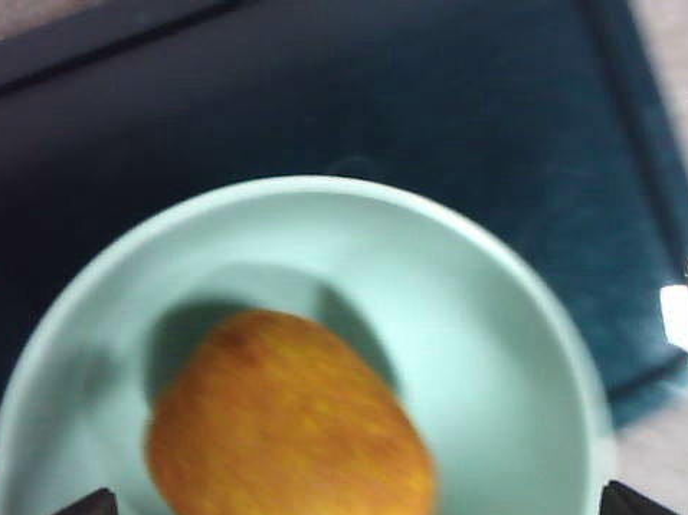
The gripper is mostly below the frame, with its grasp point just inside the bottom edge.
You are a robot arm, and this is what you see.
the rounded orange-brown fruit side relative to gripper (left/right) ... Left.
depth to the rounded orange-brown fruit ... 141 mm.
